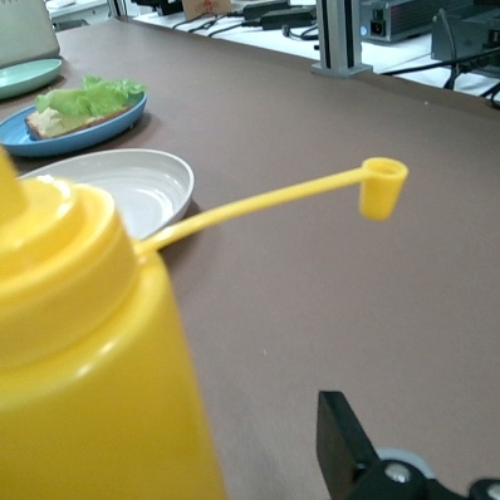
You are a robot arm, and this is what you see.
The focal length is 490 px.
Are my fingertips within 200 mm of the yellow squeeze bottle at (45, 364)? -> Yes.
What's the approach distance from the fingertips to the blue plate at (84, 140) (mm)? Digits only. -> 391
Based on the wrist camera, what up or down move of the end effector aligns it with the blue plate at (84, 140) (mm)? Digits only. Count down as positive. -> -108
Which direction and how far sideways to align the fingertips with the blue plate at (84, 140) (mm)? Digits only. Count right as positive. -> -126
